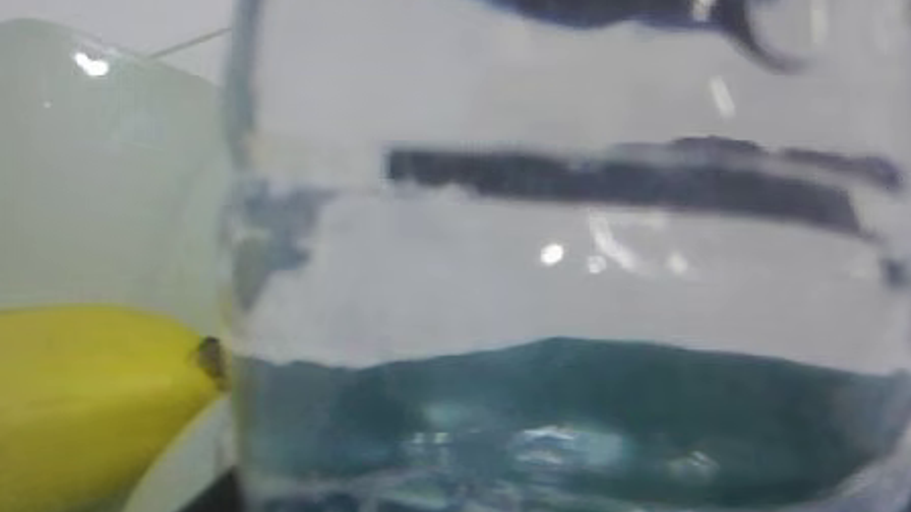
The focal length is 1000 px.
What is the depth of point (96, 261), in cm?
21.8
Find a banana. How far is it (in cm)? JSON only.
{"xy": [39, 409], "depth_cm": 15.8}
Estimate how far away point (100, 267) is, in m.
0.217
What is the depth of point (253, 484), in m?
0.095
